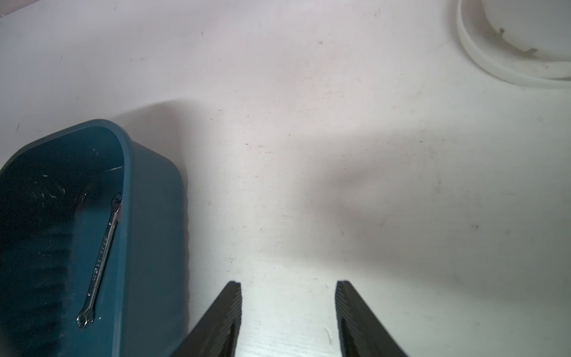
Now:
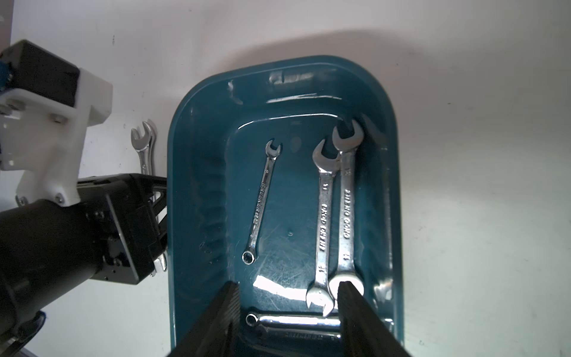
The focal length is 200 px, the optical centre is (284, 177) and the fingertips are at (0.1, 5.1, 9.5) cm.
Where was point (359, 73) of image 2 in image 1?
[114, 129]
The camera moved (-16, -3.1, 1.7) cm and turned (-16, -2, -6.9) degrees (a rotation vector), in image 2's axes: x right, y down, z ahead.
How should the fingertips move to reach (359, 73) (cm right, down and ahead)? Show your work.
In image 1: (114, 129)
Lens distortion: small
Corrected for the turn = (114, 129) rotated by (16, 2, 6.9) degrees = (116, 44)
Shift in x = 116 − 359 = -243 px
Pixels from centre = 116 − 284 = -168 px
Depth = (focal length × move right − pixels from centre × move ahead) ÷ shift = (200 × (-16) − (-168) × 1.7) ÷ (-243) = (-3200 − (-285.6)) ÷ (-243) = -2914.4 ÷ (-243) = 12.0 cm
Right of the camera ≈ 4.5 cm
Down from the camera ≈ -5.8 cm
From the fingertips = (right, down, depth) − fingertips = (4.5, -5.8, 12.0) − (0.1, 5.1, 9.5) = (4.4, -10.9, 2.5) cm
Between the fingers? no
